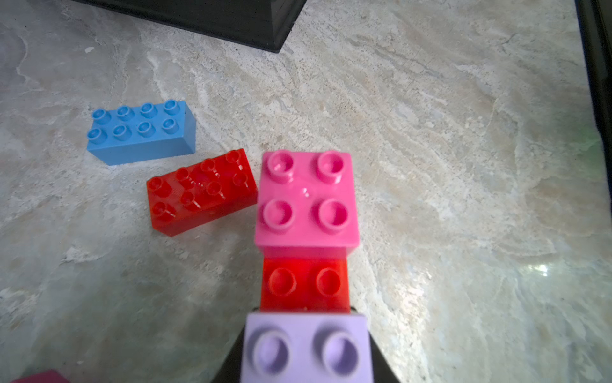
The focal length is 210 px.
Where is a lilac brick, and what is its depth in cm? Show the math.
Position in the image: (298, 347)
Endpoints: (243, 347), (369, 347)
Size in pixels = 369 - 243 = 126 px
Actual size ≈ 3.1 cm
Depth = focal length · actual size / size in pixels = 210 · 3.1 / 126 = 5.2 cm
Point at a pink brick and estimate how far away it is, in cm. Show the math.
Position in the image: (317, 178)
Endpoints: (258, 203), (355, 204)
Size in pixels = √((355 - 258)² + (204 - 203)²) = 97 px
Actual size ≈ 3.0 cm
Depth = focal length · actual size / size in pixels = 210 · 3.0 / 97 = 6.5 cm
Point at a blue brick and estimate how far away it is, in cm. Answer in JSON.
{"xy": [147, 132], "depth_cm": 14.2}
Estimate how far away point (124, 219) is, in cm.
14.2
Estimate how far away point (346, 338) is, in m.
0.05
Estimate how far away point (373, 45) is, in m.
0.21
